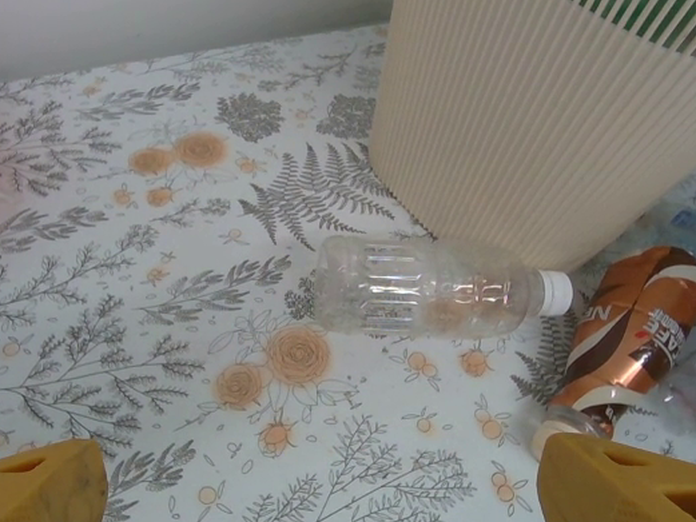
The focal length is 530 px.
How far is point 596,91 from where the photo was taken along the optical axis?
0.259 m

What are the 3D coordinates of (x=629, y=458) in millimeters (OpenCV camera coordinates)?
(43, 30, 82)

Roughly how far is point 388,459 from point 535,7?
9.85 inches

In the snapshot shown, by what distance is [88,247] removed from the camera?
0.351 m

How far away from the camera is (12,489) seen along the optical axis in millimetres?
69

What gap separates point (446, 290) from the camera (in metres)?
0.320

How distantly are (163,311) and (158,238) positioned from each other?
0.060m

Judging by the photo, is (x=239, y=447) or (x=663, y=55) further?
(x=239, y=447)

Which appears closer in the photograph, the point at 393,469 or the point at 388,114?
the point at 393,469

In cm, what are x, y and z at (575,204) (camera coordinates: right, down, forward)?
(13.3, -3.3, 31.8)

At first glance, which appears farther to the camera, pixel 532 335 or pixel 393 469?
pixel 532 335

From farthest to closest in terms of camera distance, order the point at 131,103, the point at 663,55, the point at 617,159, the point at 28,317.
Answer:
1. the point at 131,103
2. the point at 28,317
3. the point at 617,159
4. the point at 663,55

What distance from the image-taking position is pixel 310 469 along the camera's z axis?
29.5 centimetres

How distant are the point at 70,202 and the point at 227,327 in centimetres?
15.5

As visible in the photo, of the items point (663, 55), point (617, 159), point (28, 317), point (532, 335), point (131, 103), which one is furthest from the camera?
point (131, 103)

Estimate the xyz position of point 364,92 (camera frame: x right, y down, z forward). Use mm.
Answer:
(15, -158, 498)

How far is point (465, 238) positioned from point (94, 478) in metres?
0.325

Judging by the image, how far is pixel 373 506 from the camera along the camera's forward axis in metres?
0.291

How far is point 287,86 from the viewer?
1.594 ft

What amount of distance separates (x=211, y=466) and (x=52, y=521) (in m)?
0.227

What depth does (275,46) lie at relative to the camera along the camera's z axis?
1.703ft

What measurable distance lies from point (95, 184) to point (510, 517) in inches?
14.02

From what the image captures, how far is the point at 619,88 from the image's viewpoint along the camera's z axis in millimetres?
252
